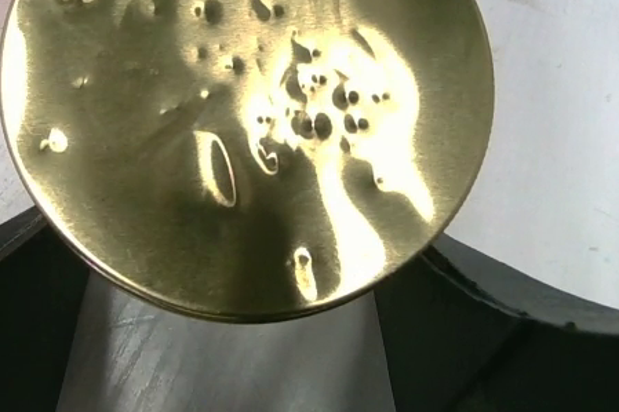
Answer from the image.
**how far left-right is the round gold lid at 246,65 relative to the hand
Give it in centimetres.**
Something like 0.5cm right.

